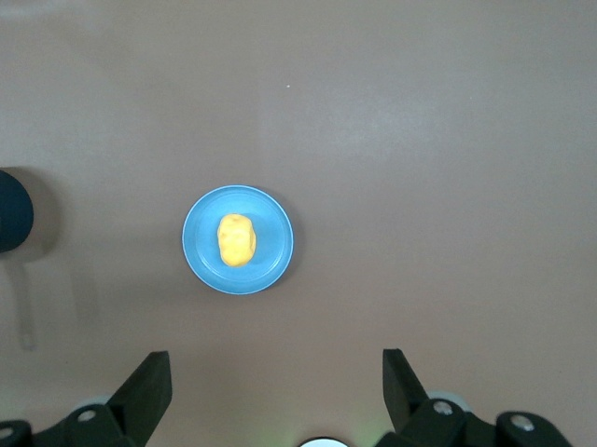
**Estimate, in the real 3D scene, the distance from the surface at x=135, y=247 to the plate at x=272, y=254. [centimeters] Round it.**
A straight line from the surface at x=135, y=247 to the plate at x=272, y=254 would be 26 centimetres long.

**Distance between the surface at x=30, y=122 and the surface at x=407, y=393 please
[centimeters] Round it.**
From the surface at x=30, y=122 to the surface at x=407, y=393 it is 77 centimetres.

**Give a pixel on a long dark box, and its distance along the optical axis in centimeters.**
No long dark box in view, so I can't say.

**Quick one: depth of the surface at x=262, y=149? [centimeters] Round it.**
Relative to the camera, the surface at x=262, y=149 sits at a depth of 64 centimetres.

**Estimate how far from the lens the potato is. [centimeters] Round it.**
By my estimate, the potato is 61 centimetres from the camera.

